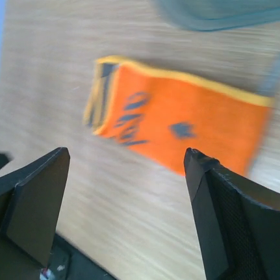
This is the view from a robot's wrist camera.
The distance between the lens and the orange towel seen at (181, 124) is 0.345 m.
From the end effector fingertips to the tray seen at (234, 1) it is 0.259 m.
The side offset from the fingertips to the orange towel seen at (181, 124) works out to 0.072 m right.
